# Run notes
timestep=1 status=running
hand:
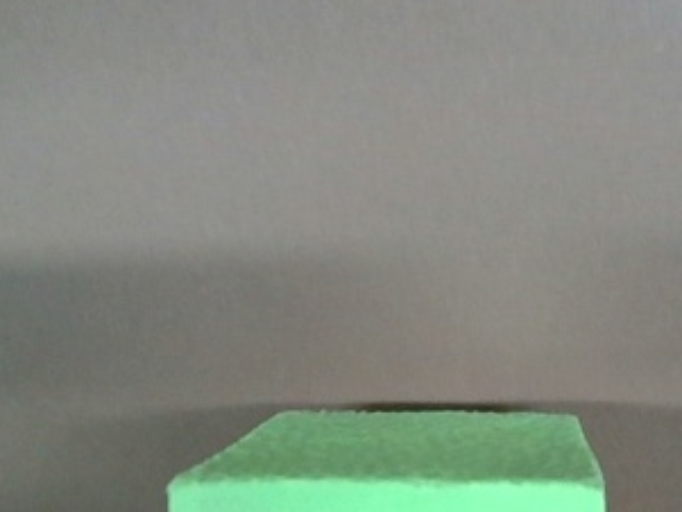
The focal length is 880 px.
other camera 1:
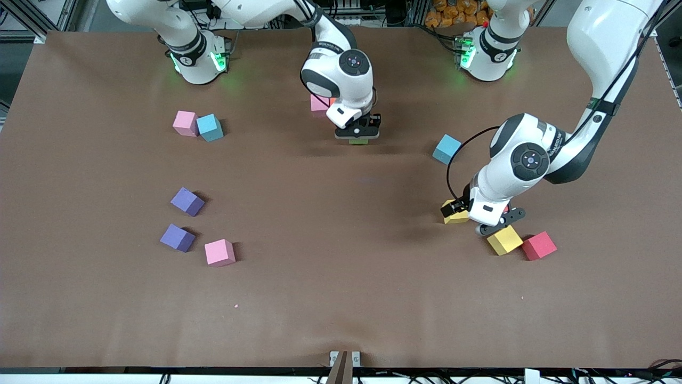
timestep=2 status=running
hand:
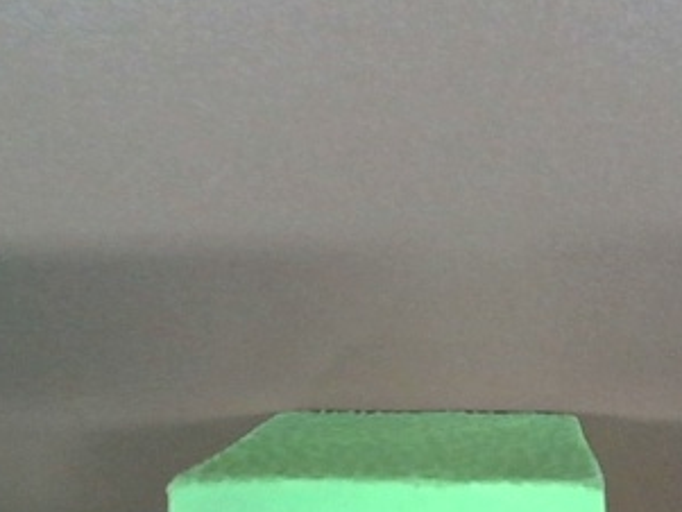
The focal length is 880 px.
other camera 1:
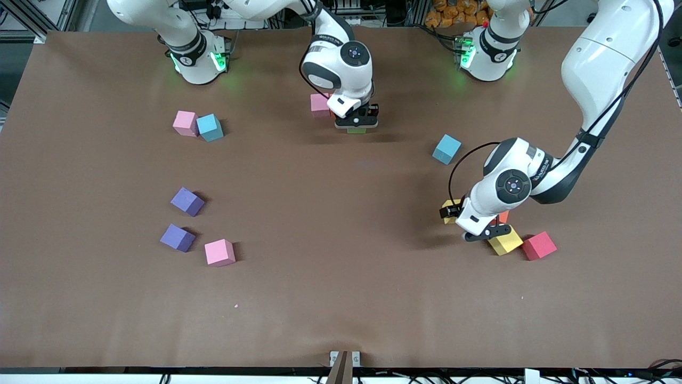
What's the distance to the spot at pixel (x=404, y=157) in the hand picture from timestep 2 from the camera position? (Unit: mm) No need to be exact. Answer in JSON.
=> {"estimate_mm": 176}
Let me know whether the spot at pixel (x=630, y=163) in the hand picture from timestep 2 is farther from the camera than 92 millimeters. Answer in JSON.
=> {"estimate": true}
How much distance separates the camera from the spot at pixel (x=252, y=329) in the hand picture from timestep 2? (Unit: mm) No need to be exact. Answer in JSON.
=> {"estimate_mm": 188}
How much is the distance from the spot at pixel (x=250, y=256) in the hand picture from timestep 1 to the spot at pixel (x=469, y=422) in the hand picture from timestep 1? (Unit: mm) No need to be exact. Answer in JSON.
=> {"estimate_mm": 68}
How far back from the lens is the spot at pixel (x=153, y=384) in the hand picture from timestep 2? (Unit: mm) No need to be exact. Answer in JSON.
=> {"estimate_mm": 194}
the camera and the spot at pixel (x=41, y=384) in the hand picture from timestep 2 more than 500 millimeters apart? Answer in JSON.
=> {"estimate": false}
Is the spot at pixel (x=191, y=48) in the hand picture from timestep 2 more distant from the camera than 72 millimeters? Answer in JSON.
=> {"estimate": true}
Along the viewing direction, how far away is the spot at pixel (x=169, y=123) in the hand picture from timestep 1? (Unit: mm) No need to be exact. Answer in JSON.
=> {"estimate_mm": 206}
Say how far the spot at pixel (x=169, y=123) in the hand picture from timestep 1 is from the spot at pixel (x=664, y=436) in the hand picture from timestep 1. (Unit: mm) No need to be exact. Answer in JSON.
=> {"estimate_mm": 134}
